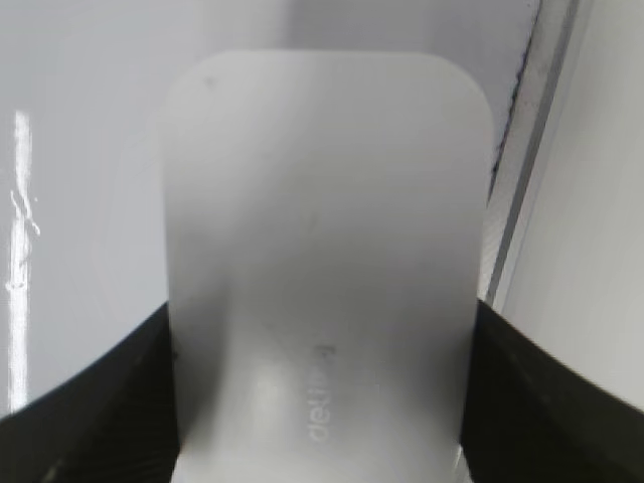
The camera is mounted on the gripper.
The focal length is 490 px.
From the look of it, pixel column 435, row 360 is 4.0 inches from the camera.
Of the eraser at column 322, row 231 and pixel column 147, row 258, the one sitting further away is pixel column 147, row 258.
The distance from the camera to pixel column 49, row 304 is 9.1 inches.
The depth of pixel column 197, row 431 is 4.1 inches.
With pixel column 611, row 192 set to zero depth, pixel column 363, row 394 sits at -4.1 inches.
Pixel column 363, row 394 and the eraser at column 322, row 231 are 1.4 inches apart.
